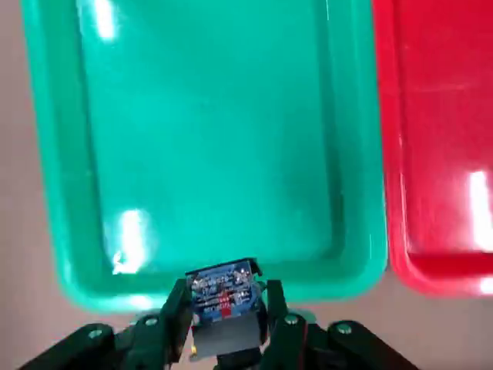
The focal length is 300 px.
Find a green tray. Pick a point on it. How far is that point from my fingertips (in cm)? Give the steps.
Where the fingertips would meet: pixel (231, 290), depth ≈ 15.6 cm
Green tray: pixel (209, 129), depth ≈ 25.5 cm
Forward = object depth − fingertip depth = 25.5 − 15.6 = 9.9 cm
Right of the fingertips ≈ -2.3 cm
Down from the fingertips ≈ -10.3 cm
Straight-line distance = √(forward² + right² + down²) = √(9.9² + (-2.3)² + (-10.3)²) = 14.5 cm
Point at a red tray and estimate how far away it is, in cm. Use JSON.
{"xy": [434, 44], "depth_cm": 23.8}
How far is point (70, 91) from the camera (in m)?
0.25
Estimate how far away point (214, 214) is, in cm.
25.9
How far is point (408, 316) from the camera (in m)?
0.26
